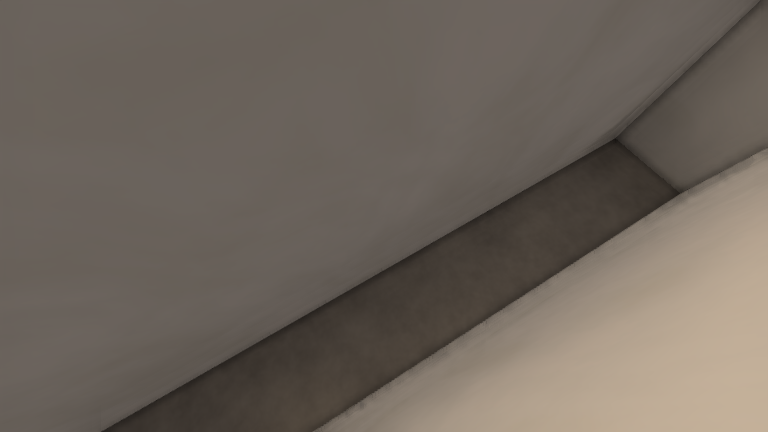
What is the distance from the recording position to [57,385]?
62.4 centimetres

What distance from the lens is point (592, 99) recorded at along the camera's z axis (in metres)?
0.87

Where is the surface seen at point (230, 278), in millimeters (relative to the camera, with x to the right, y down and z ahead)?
(-342, 139, 628)

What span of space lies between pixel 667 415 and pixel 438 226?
1.01 meters

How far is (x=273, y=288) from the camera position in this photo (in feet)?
2.63

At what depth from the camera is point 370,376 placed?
3.685 feet

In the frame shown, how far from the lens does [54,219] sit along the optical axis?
0.32 m

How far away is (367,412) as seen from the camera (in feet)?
2.46

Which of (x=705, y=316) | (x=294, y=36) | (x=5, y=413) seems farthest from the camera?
(x=5, y=413)

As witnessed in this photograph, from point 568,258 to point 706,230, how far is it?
88.3 centimetres

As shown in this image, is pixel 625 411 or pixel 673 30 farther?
pixel 673 30

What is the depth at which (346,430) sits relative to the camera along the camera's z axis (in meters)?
0.68

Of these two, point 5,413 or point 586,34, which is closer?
point 586,34

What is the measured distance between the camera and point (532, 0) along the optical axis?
413mm

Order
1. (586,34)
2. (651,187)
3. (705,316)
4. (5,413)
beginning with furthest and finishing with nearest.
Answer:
(651,187) > (5,413) > (586,34) > (705,316)

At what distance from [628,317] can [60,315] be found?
796 mm

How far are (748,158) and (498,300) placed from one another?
1.09 meters

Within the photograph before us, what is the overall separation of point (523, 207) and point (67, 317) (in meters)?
1.53

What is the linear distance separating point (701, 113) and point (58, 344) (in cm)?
212.2

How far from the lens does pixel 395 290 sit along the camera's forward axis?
1.26 meters

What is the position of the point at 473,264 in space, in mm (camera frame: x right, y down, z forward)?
(408, 221, 1287)

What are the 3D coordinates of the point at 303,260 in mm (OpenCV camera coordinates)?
(-214, 118, 751)

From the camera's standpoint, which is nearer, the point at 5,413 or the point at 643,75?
the point at 5,413
